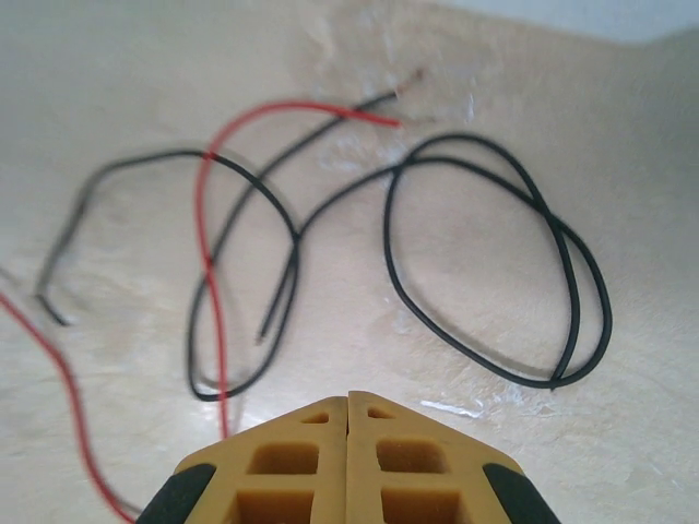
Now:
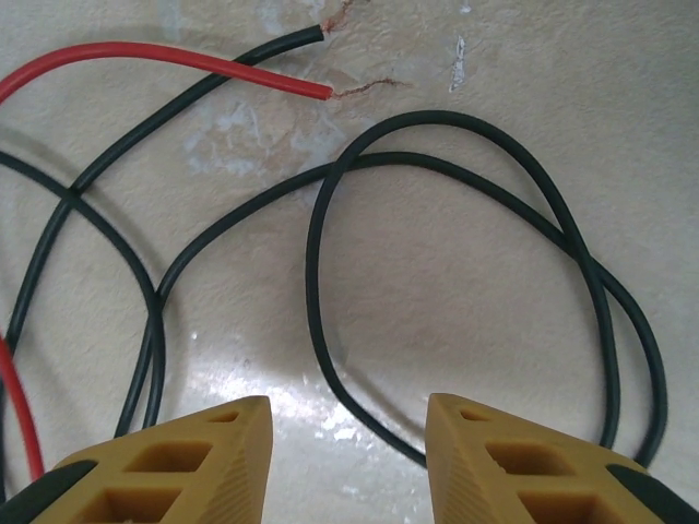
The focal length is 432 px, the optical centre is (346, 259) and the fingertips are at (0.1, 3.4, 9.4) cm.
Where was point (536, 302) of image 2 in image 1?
[522, 244]
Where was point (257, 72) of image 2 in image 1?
[359, 115]
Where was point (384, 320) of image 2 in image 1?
[429, 255]
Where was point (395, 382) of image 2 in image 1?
[436, 294]
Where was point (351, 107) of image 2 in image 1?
[410, 133]
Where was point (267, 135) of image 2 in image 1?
[363, 149]
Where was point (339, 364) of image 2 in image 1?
[403, 283]
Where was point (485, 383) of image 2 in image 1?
[492, 296]
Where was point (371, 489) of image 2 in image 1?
[420, 370]
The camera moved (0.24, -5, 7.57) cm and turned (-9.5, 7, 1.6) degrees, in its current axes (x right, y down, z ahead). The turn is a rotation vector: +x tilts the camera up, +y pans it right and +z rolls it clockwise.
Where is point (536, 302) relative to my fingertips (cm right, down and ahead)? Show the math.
In image 1: (522, 244)
Lens distortion: small
Corrected for the turn = (522, 244) rotated by (9.5, -7, -1.6) degrees = (464, 169)
Disparity in y = 169 - 302 = -133 px
Pixels from centre = 169 - 259 = -90 px
Depth = (focal length * move down - pixels from centre * move ahead) / disparity = (432 * (-5) - (-90) * 7.57) / (-133) = (-2160 - (-681.3)) / (-133) = -1478.7 / (-133) = 11.1 cm
Right of the camera = (x - centre x) * depth / focal length = (536 - 346) * 11.1 / 432 = 4.9 cm
Down from the camera = (y - centre y) * depth / focal length = (302 - 259) * 11.1 / 432 = 1.1 cm
Offset = (right, down, depth) - fingertips = (4.9, 1.1, 11.1) - (0.1, 3.4, 9.4) = (4.8, -2.3, 1.7) cm
Between the fingers? no
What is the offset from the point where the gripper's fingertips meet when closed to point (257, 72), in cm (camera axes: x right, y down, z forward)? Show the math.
In image 1: (359, 115)
Lens distortion: small
Corrected for the turn = (359, 115) rotated by (9.5, -7, -1.6) degrees = (300, 29)
Disparity in x = 300 - 257 = 43 px
Pixels from centre = 300 - 346 = -46 px
Depth = (focal length * move right - pixels from centre * move ahead) / disparity = (432 * 0.24 - (-46) * 7.57) / 43 = (103.68 - (-348.22)) / 43 = 451.9 / 43 = 10.5 cm
Right of the camera = (x - centre x) * depth / focal length = (257 - 346) * 10.5 / 432 = -2.2 cm
Down from the camera = (y - centre y) * depth / focal length = (72 - 259) * 10.5 / 432 = -4.5 cm
Offset = (right, down, depth) - fingertips = (-2.2, -4.5, 10.5) - (0.1, 3.4, 9.4) = (-2.3, -7.9, 1.1) cm
Between the fingers? no
